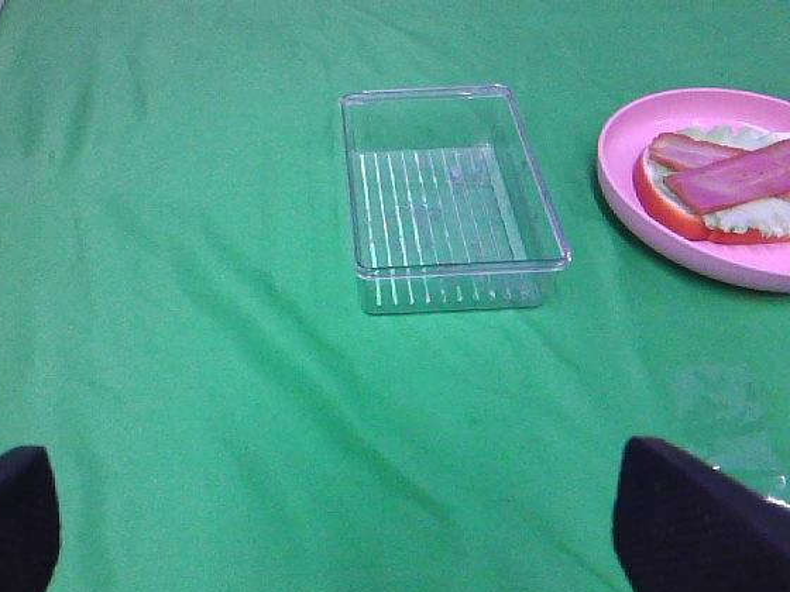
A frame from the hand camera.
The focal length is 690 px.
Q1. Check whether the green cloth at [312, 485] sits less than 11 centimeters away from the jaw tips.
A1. no

